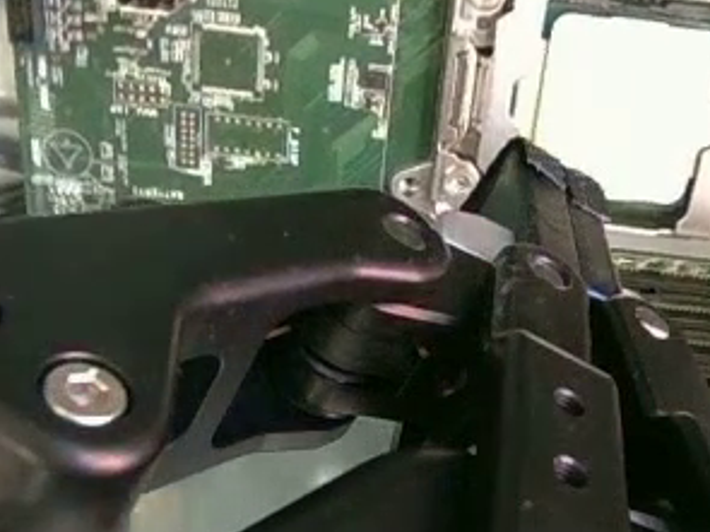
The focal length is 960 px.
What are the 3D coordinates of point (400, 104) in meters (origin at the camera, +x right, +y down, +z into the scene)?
(0.012, -0.039, 0.233)

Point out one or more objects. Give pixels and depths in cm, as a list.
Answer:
- cpu (641, 95): 21.6 cm
- socket (470, 99): 22.4 cm

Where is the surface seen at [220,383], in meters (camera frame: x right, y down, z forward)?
(-0.014, 0.012, 0.101)

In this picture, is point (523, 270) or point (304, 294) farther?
point (523, 270)

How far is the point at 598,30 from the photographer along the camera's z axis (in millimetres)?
211

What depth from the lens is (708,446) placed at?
96mm

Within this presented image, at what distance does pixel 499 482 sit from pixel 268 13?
6.65 inches

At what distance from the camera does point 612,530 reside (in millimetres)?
78

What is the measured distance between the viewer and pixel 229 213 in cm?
10.4

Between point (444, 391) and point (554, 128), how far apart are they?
0.122 meters

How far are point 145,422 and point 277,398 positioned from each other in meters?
0.040

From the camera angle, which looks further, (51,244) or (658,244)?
(658,244)

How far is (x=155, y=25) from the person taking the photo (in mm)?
231

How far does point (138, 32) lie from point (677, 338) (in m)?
0.155

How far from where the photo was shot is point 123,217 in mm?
96

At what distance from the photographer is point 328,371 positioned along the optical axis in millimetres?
113

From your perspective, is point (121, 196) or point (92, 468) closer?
point (92, 468)

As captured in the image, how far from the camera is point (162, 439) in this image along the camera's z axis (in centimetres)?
7.6
